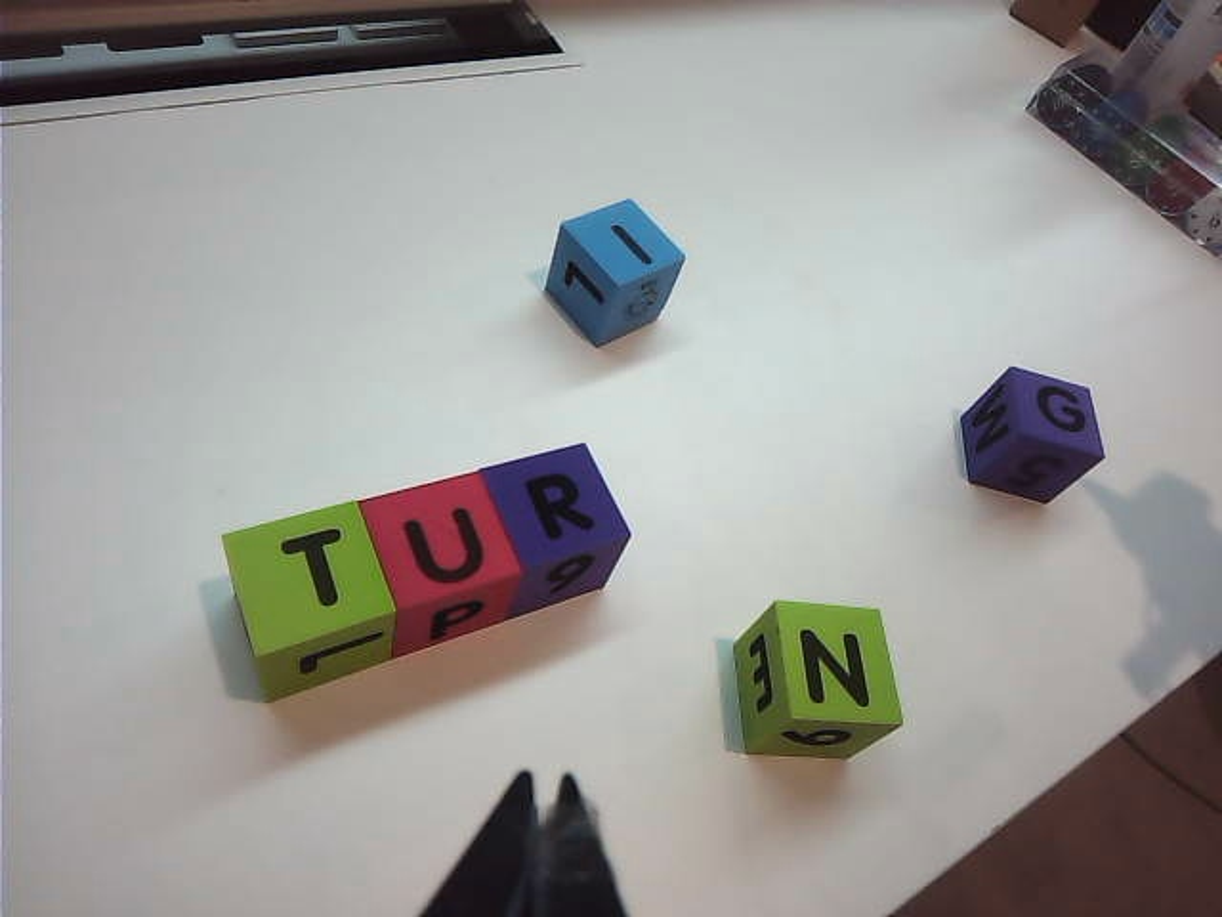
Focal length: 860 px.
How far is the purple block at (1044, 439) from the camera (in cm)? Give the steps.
Physical span ≈ 7.9 cm
Edges: (962, 415), (1101, 456)
Span in pixels = √((1101 − 962)² + (456 − 415)²) = 145 px
Depth = focal length × physical span ÷ span in pixels = 860 × 7.9 ÷ 145 = 46.9 cm
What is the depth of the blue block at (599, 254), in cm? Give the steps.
Physical span ≈ 7.5 cm
Edges: (569, 220), (655, 318)
Span in pixels = √((655 − 569)² + (318 − 220)²) = 130 px
Depth = focal length × physical span ÷ span in pixels = 860 × 7.5 ÷ 130 = 49.6 cm
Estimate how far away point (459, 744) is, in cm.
35.4
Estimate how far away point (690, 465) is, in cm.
46.3
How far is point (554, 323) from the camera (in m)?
0.49
